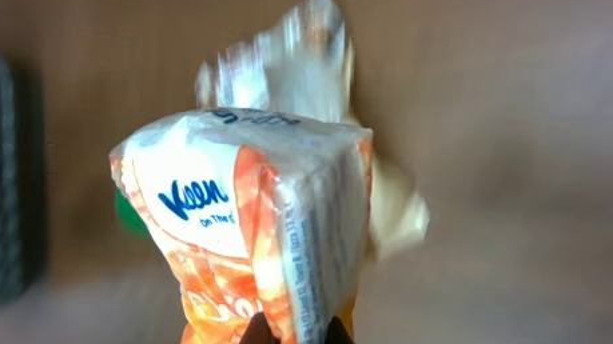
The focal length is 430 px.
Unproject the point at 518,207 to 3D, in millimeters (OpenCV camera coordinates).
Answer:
(152, 25, 307)

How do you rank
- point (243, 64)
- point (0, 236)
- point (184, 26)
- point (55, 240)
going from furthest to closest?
point (55, 240) → point (0, 236) → point (184, 26) → point (243, 64)

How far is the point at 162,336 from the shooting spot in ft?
1.675

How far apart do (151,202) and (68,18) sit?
61.0cm

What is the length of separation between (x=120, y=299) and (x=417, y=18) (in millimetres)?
478

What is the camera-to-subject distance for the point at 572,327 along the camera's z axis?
0.291m

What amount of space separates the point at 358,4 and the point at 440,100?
0.109 m

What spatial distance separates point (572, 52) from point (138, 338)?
21.31 inches

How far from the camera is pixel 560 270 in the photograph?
294 millimetres

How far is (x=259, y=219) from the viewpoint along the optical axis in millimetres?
73

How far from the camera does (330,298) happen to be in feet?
0.276

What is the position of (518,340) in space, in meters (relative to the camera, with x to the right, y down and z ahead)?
(0.154, 0.123, 0.309)

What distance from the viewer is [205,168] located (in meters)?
0.080

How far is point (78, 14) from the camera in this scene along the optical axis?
0.573 m

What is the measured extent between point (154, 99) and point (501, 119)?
372 mm

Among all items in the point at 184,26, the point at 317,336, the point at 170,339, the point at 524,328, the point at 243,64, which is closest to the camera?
the point at 317,336

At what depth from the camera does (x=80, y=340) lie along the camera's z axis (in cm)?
60.2

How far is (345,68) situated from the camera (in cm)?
36.8

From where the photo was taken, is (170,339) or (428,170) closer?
(428,170)

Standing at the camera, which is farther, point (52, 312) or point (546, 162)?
point (52, 312)

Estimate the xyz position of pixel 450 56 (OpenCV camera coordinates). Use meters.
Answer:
(0.109, -0.087, 0.328)

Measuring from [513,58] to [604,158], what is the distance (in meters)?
0.090

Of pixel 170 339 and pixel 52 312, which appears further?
pixel 52 312
